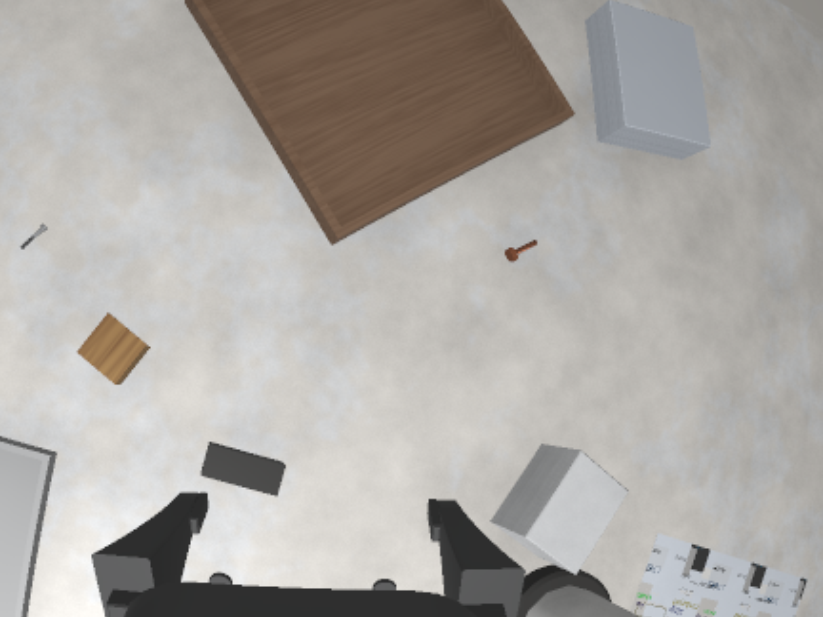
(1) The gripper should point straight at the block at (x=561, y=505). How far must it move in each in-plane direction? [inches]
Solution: In the plane at right angles to the fingers, the tool must move to align with the block at (x=561, y=505) by 5.3 inches to the right and 4.6 inches down.
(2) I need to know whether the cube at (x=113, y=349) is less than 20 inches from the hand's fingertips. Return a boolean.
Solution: true
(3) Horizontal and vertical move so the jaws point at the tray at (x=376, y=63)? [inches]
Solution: The horizontal and vertical correction to target the tray at (x=376, y=63) is 0.9 inches to the right and 5.7 inches up.
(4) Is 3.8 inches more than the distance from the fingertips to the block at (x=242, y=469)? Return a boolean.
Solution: false
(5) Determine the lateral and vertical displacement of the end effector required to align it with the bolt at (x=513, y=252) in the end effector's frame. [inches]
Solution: In its own frame, the gripper should go toward the bolt at (x=513, y=252) by 4.5 inches to the right and 0.8 inches up.
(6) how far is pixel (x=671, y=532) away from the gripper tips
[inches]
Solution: Measured from the fingertips, pixel (x=671, y=532) is 15.6 inches away.
